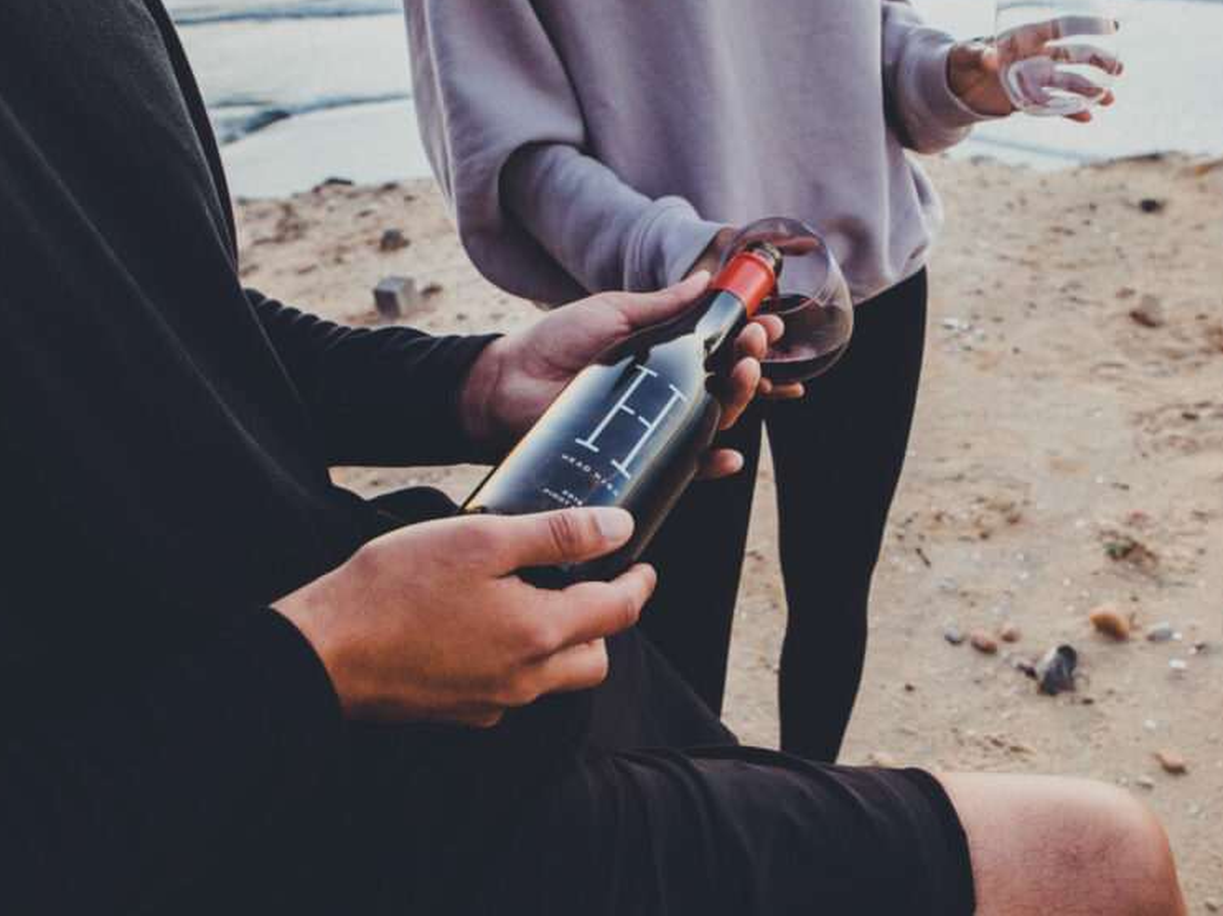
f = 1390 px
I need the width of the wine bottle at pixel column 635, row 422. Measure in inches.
about 3.0 inches

